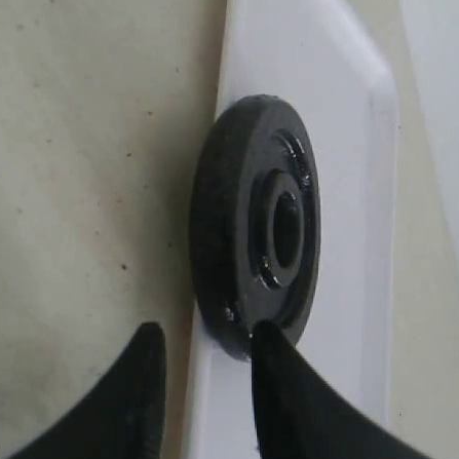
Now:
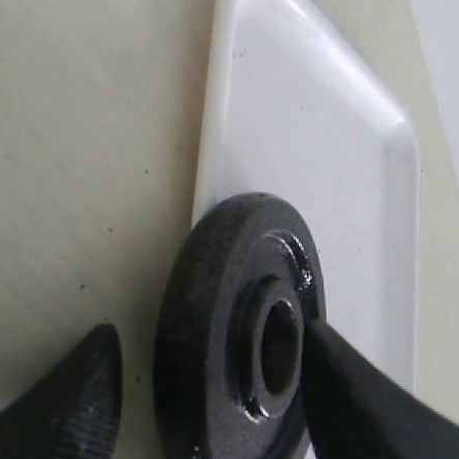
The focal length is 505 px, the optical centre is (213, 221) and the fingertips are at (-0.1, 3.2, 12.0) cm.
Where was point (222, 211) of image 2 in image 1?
[241, 104]
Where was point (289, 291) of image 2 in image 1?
[293, 185]
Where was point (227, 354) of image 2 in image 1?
[248, 230]
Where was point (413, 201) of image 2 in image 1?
[392, 150]
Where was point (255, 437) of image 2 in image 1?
[270, 302]
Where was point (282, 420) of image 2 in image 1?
[289, 291]
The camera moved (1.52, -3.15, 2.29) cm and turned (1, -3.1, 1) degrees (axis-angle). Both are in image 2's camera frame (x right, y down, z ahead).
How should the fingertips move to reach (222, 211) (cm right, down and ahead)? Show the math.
Match in image 1: (241, 104)
Lens distortion: small
Corrected for the turn = (241, 104) rotated by (-1, 3.1, -1) degrees = (266, 112)
Disparity in y = 112 - 211 = -99 px
Pixels from centre = 112 - 221 = -109 px
Depth = (focal length × move down - pixels from centre × move ahead) / disparity = (505 × (-3.15) - (-109) × 2.29) / (-99) = (-1590.75 - (-249.61)) / (-99) = -1341.14 / (-99) = 13.5 cm
Right of the camera = (x - centre x) × depth / focal length = (222 - 213) × 13.5 / 505 = 0.2 cm
Down from the camera = (y - centre y) × depth / focal length = (211 - 221) × 13.5 / 505 = -0.3 cm
From the fingertips = (right, down, depth) - fingertips = (0.2, -0.3, 13.5) - (-0.1, 3.2, 12.0) = (0.3, -3.5, 1.5) cm
Between the fingers? no
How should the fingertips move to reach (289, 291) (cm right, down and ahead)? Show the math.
Match in image 1: (293, 185)
Lens distortion: small
Corrected for the turn = (293, 185) rotated by (-1, 3.1, -1) degrees = (321, 192)
Disparity in y = 192 - 291 = -99 px
Pixels from centre = 192 - 221 = -29 px
Depth = (focal length × move down - pixels from centre × move ahead) / disparity = (505 × (-3.15) - (-29) × 2.29) / (-99) = (-1590.75 - (-66.41)) / (-99) = -1524.34 / (-99) = 15.4 cm
Right of the camera = (x - centre x) × depth / focal length = (289 - 213) × 15.4 / 505 = 2.3 cm
Down from the camera = (y - centre y) × depth / focal length = (291 - 221) × 15.4 / 505 = 2.1 cm
From the fingertips = (right, down, depth) - fingertips = (2.3, 2.1, 15.4) - (-0.1, 3.2, 12.0) = (2.4, -1.1, 3.4) cm
Between the fingers? no
